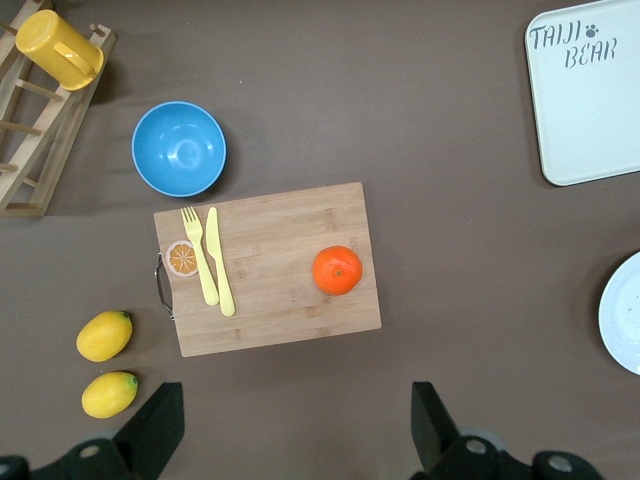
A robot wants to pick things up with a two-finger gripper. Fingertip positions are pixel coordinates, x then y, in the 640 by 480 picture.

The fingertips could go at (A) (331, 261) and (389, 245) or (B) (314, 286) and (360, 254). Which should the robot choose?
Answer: B

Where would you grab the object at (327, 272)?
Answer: [[308, 279], [364, 258]]

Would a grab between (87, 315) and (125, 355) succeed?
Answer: Yes

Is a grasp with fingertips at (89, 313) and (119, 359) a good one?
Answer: Yes

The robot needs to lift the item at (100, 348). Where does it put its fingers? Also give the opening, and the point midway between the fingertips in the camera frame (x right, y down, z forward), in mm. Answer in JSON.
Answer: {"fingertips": [[92, 311], [124, 356]], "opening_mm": 86, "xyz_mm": [-336, 141, 601]}

